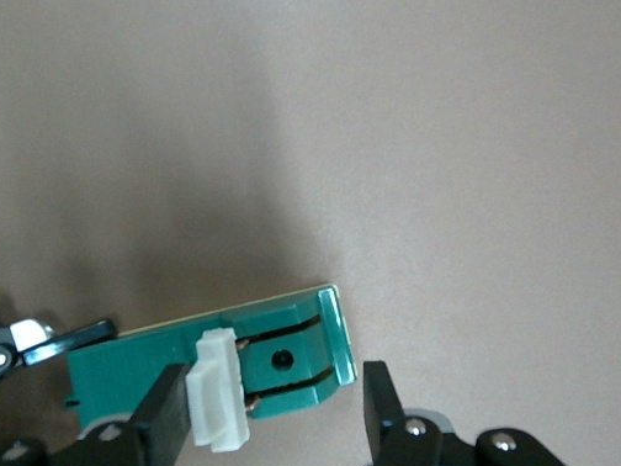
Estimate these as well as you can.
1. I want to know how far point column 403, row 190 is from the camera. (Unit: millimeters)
241 millimeters.
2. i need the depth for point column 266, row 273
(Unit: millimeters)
236 millimeters.
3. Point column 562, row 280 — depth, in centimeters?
24.3 centimeters.
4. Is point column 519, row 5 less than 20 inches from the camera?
Yes.
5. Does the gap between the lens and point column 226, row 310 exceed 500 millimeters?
No.
